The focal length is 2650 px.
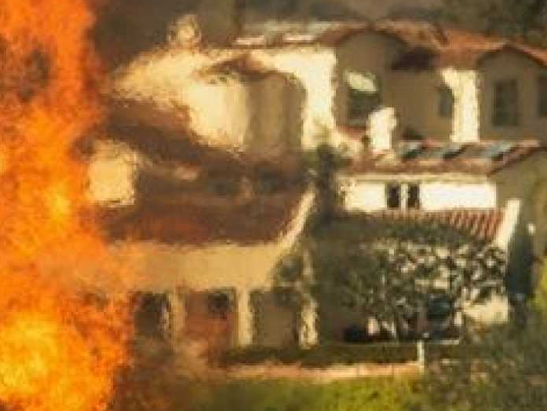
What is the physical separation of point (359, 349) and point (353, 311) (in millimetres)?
3504

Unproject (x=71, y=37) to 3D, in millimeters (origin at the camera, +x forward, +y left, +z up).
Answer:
(37580, 2868, 2384)

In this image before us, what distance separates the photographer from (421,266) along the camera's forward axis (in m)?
62.5

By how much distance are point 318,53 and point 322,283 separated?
17556mm

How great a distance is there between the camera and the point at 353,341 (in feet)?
202

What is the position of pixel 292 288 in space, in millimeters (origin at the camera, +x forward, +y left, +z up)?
(60838, -431, -1886)

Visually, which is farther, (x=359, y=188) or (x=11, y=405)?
(x=359, y=188)

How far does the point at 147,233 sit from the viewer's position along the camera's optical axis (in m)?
55.2

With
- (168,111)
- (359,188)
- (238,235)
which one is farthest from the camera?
(359,188)

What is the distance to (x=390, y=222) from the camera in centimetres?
6513

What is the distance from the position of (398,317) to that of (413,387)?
24.1 ft

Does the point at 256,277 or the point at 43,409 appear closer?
the point at 43,409

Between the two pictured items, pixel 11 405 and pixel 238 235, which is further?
pixel 238 235

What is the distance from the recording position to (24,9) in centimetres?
3783

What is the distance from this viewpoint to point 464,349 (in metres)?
54.6

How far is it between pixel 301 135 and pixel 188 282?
42.6 ft

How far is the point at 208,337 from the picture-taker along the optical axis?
5554cm

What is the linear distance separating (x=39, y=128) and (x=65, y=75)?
1.01 metres

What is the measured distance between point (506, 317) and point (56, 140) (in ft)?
83.5

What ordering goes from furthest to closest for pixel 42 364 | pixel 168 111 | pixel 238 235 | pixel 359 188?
1. pixel 359 188
2. pixel 238 235
3. pixel 168 111
4. pixel 42 364

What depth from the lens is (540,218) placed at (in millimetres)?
71257

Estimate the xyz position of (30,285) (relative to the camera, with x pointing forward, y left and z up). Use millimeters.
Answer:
(36215, 3319, -1094)

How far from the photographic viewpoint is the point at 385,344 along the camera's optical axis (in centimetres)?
5969
